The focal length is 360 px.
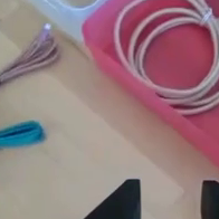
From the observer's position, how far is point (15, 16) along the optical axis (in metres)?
0.50

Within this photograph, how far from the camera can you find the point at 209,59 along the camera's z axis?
46.5 cm

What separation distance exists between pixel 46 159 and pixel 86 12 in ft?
0.58

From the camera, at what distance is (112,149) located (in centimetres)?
42.9

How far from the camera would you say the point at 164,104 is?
0.40 metres

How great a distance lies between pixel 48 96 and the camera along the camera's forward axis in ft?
1.50

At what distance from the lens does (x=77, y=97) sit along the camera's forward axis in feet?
1.49

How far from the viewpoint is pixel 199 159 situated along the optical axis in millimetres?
421

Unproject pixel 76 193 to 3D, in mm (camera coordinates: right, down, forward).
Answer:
(-37, 96, 412)

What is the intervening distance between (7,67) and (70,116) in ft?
0.33

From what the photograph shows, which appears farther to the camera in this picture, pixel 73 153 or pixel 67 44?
pixel 67 44

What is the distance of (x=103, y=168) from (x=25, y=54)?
0.579 feet

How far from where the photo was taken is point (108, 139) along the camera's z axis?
434 millimetres

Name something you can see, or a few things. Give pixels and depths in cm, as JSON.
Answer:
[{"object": "white coil", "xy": [178, 35], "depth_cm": 47.8}]

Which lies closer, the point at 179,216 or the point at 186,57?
the point at 179,216

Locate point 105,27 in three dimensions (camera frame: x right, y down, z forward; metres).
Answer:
(-0.003, -0.100, 0.453)

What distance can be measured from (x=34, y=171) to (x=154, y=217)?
14.8cm

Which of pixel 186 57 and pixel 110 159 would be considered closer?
pixel 110 159
